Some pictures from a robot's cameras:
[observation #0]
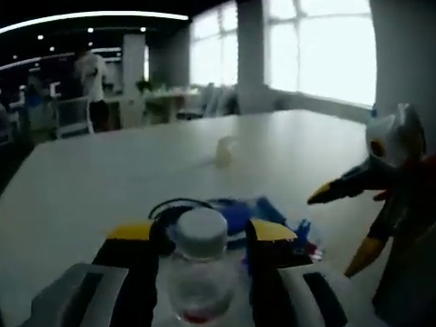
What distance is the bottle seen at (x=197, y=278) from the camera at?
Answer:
11.5 centimetres
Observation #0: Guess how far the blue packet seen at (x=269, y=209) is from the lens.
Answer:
36.9 centimetres
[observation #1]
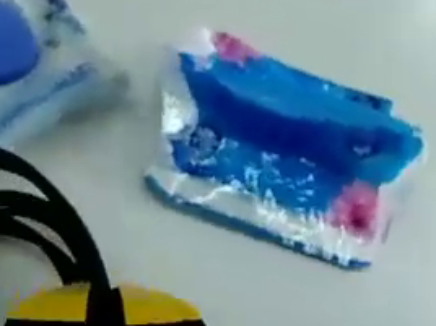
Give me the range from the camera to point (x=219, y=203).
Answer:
16.4 centimetres
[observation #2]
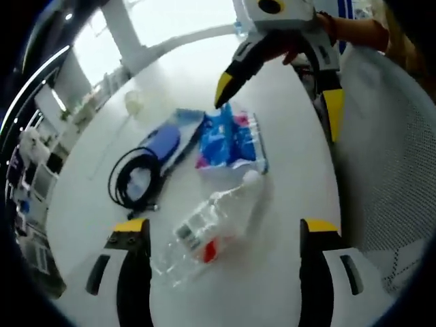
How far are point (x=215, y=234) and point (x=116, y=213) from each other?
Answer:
22.3 centimetres
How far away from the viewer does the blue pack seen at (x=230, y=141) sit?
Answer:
21.0 centimetres
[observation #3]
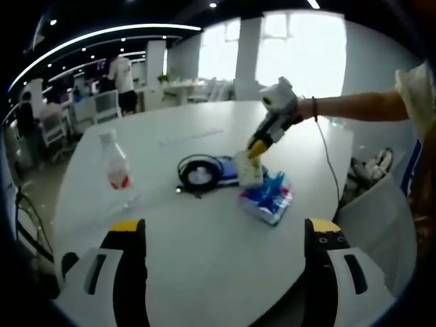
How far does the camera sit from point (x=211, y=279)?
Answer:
17.1 centimetres
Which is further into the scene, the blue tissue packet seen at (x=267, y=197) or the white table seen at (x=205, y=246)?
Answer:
The blue tissue packet
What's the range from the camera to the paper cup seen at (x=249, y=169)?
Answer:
33.5 centimetres
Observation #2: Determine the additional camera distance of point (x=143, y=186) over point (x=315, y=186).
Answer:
5.2 centimetres
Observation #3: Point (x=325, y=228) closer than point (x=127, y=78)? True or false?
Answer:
True
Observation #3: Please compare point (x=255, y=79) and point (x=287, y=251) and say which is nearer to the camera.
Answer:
Point (x=287, y=251)
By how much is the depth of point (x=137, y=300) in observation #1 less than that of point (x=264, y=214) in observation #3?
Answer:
17.6 centimetres
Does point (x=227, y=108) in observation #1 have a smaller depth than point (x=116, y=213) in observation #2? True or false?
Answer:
True
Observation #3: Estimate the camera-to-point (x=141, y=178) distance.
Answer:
35.3 centimetres
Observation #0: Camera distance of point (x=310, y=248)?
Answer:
28.5 centimetres
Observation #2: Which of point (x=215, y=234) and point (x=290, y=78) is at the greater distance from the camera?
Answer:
Point (x=290, y=78)
